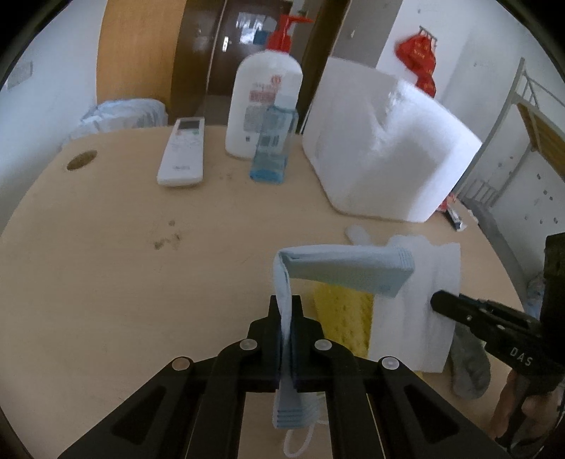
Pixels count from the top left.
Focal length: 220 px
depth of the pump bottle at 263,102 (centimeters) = 21
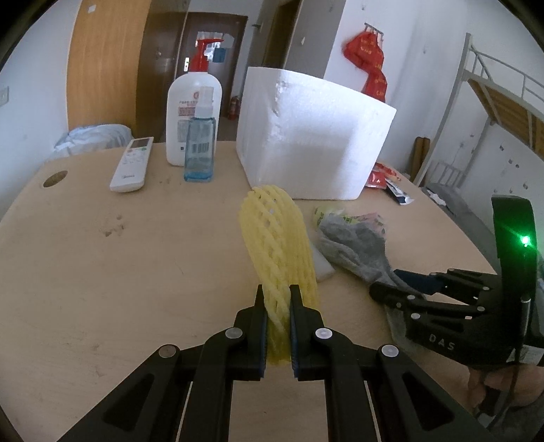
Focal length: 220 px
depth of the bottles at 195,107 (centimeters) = 23
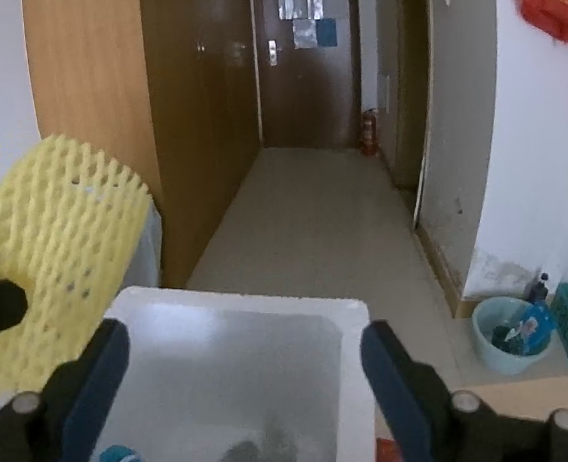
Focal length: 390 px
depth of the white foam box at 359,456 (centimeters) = 15
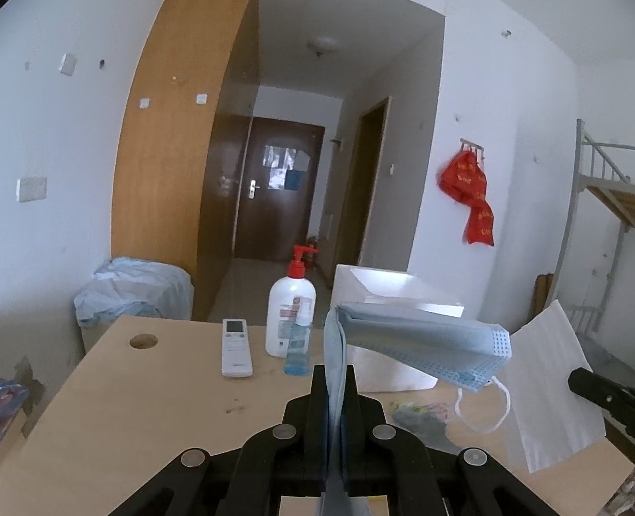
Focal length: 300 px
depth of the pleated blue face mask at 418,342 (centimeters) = 11
